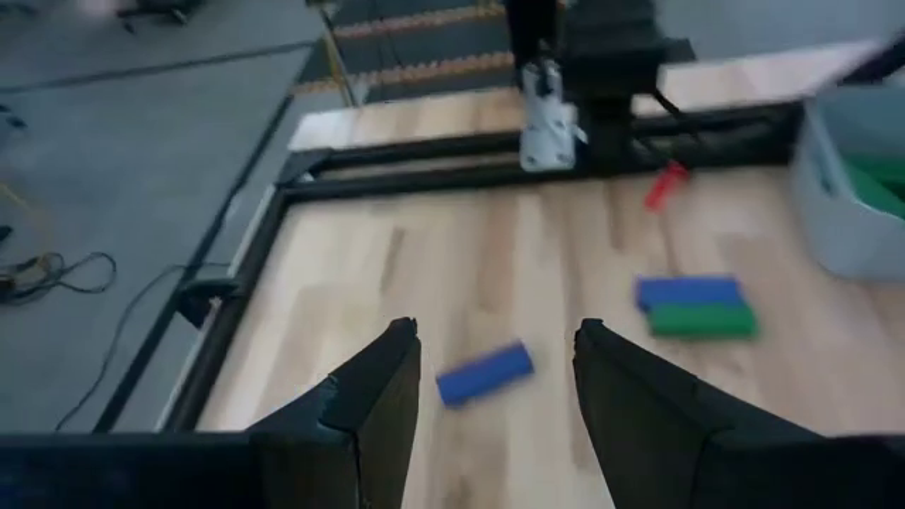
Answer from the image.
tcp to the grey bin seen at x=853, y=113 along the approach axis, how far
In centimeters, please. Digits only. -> 29.3
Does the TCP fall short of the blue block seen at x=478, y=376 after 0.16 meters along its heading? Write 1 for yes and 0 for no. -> 1
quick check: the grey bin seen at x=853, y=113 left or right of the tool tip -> right
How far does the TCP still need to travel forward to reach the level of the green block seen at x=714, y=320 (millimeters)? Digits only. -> 209
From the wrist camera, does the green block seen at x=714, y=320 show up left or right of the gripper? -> right
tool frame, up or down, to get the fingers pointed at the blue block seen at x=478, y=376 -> down
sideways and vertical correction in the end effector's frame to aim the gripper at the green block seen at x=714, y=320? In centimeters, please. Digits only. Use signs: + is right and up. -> (18.3, -10.4)
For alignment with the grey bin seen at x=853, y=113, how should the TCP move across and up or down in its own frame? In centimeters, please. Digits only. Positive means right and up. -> (31.3, 4.1)
